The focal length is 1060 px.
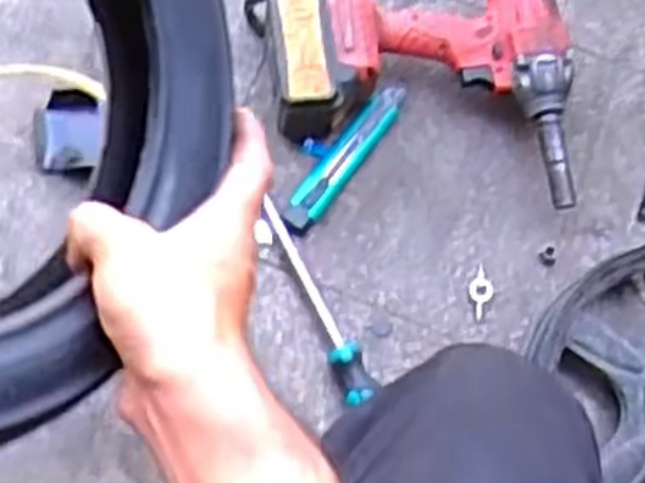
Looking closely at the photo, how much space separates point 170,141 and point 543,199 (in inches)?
19.37

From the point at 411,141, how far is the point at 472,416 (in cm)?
38.7

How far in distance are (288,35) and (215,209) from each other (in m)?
0.405

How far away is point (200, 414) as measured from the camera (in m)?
0.412

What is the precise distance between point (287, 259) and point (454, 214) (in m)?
0.150

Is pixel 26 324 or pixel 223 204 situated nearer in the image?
pixel 26 324

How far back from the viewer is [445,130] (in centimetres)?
92.8

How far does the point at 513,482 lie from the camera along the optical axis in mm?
557

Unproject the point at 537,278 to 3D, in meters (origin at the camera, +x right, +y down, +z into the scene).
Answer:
(0.181, 0.031, 0.898)

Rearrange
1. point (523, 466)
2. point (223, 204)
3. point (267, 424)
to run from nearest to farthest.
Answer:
point (267, 424) → point (223, 204) → point (523, 466)

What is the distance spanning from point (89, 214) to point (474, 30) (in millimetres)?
518

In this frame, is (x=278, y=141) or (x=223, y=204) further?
(x=278, y=141)

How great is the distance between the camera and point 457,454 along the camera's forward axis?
56.8 centimetres

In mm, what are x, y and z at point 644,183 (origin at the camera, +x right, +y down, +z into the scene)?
(277, -50, 923)

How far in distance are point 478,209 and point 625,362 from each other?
17.8 centimetres

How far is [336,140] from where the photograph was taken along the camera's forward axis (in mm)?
907

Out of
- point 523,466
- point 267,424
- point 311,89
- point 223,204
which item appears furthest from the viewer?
point 311,89

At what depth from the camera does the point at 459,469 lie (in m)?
0.563

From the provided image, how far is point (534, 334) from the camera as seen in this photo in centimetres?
87.7

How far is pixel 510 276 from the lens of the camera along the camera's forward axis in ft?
2.952

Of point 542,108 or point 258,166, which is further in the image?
point 542,108

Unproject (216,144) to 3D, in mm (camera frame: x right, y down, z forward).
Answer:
(-52, -48, 520)

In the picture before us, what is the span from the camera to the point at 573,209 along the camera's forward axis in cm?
91.5
